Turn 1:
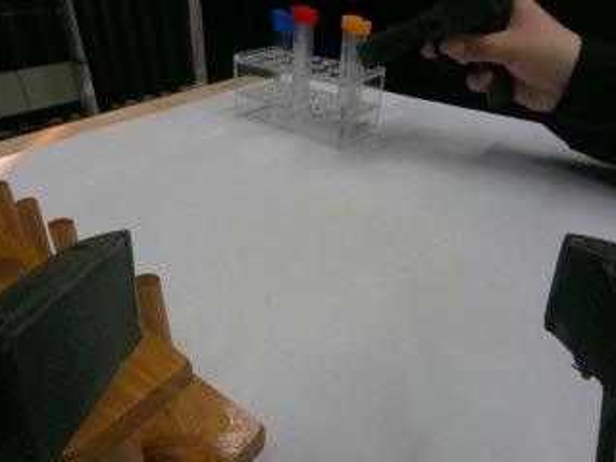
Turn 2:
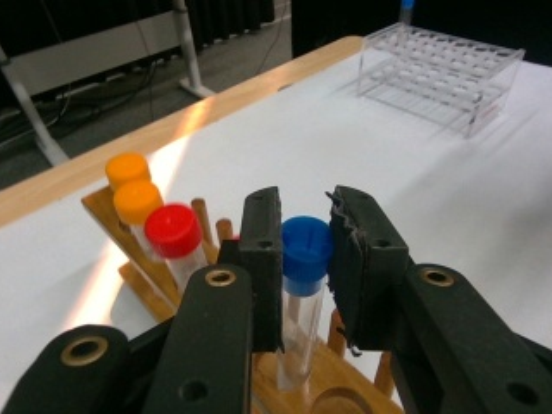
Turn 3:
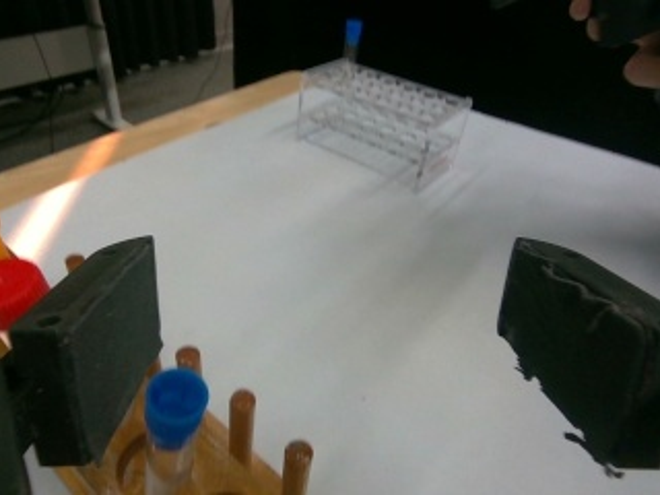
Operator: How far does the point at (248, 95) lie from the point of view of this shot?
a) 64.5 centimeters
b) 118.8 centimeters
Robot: a
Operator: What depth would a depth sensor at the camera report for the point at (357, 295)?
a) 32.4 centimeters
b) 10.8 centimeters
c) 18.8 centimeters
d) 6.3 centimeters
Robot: a
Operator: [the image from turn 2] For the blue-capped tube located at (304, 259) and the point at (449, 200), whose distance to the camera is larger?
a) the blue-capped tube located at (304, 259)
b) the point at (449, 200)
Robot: b
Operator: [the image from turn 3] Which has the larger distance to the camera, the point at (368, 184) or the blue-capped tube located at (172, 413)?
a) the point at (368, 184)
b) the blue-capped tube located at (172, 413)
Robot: a
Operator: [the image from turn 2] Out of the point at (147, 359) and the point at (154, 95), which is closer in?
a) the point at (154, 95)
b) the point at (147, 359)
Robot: b
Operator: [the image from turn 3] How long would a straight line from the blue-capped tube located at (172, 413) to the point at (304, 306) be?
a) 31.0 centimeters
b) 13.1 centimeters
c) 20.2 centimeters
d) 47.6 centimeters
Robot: c
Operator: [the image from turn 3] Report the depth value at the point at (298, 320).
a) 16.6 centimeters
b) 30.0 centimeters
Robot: b
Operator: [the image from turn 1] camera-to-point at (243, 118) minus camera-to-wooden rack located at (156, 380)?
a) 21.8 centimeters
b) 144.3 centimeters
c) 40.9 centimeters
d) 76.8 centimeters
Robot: c
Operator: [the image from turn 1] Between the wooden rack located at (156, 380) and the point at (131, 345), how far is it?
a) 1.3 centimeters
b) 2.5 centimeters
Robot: b
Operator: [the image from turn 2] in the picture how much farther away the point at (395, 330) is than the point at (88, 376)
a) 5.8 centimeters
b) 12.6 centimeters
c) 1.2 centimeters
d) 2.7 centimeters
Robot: d
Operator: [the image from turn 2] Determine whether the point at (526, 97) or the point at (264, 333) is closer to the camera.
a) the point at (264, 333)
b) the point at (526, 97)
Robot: a
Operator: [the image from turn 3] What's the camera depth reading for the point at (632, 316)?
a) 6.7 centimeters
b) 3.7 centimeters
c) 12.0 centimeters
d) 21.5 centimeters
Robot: a
